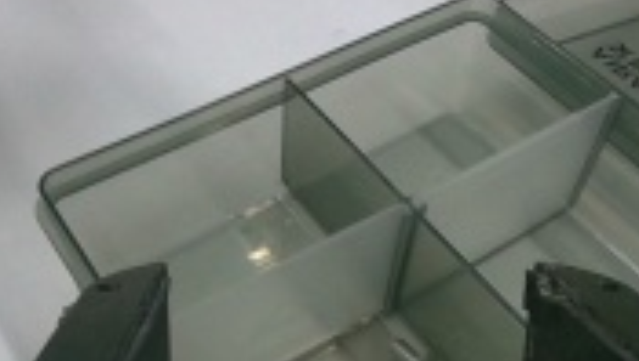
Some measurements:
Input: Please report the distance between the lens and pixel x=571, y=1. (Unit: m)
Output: Relative to the camera, pixel x=571, y=1 sits at a depth of 0.253 m.
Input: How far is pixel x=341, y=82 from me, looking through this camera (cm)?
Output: The distance between the lens and pixel x=341, y=82 is 20.6 cm.
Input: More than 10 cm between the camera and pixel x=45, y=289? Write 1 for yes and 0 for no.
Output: 1
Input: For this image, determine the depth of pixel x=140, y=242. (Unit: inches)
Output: The camera is separated from pixel x=140, y=242 by 7.8 in.
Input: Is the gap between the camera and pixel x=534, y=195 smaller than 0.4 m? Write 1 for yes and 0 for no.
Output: 1
